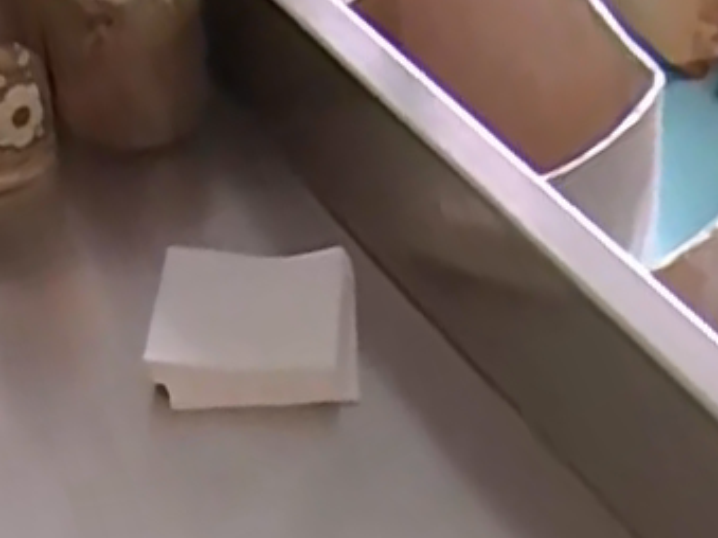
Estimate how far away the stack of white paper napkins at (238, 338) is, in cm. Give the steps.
Edge pixels: (148, 328), (356, 328)
True size ~ 11.2 cm
Apparent size = 356 - 148 = 208 px
Focal length ~ 1250 px
Distance from the camera = focal length * true size / apparent size = 1250 * 11.2 / 208 = 67.3 cm
